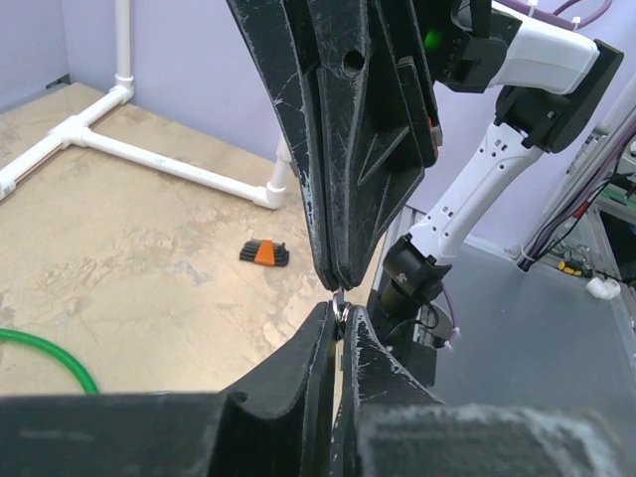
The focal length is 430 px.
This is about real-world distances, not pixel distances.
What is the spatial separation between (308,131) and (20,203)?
656mm

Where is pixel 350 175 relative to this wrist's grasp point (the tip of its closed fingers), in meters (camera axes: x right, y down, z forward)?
(0.003, -0.048, 0.004)

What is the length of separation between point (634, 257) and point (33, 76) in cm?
171.2

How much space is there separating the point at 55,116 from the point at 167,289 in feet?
1.486

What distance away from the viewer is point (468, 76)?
0.272 m

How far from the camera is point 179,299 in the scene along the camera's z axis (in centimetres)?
60.8

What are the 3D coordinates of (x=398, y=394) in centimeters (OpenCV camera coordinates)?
(1.4, 2.7, 7.3)

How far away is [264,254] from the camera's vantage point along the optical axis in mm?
696

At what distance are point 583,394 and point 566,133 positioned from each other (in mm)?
457

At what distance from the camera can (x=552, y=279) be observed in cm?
85.6

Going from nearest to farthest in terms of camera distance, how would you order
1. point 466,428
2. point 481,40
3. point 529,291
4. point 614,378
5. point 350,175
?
1. point 466,428
2. point 350,175
3. point 481,40
4. point 614,378
5. point 529,291

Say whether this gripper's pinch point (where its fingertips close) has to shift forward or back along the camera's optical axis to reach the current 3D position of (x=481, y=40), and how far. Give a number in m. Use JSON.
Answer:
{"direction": "forward", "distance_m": 0.112}

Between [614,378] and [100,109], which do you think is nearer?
[614,378]

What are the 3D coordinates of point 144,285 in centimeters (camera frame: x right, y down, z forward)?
(-23.5, 6.5, 61.1)

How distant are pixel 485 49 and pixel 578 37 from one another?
186 millimetres

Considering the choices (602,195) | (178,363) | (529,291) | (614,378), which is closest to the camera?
(178,363)

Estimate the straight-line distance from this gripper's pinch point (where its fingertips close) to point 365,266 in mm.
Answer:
20

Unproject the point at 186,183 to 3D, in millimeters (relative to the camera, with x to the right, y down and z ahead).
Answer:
(-231, -98, 788)

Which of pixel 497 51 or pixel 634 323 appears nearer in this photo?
pixel 497 51

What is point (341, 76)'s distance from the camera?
0.156 metres

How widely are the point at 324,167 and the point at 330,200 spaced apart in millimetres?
13

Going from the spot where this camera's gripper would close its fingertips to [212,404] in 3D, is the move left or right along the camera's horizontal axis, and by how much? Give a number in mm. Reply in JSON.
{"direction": "left", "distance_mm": 17}

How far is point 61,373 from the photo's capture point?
502 mm

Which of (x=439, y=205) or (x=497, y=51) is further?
(x=439, y=205)

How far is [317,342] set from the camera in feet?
0.339

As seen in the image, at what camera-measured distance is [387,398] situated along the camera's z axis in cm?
7.1

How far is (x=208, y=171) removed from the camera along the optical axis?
0.783 meters
